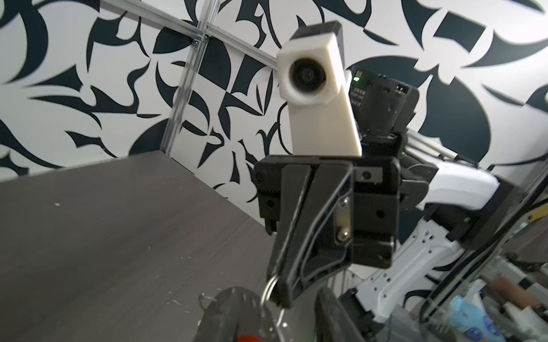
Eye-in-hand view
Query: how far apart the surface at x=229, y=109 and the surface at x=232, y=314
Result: 82.6 cm
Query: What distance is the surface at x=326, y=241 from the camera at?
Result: 16.1 cm
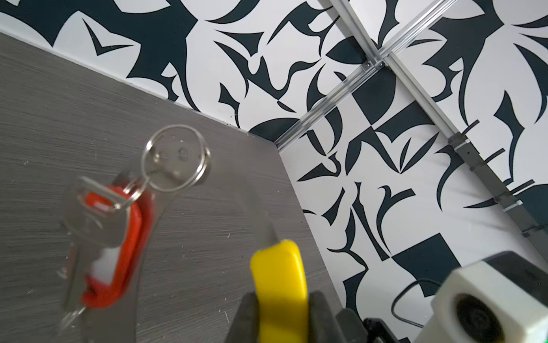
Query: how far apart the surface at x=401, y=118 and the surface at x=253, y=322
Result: 78.0 cm
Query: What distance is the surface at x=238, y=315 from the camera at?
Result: 8.1 cm
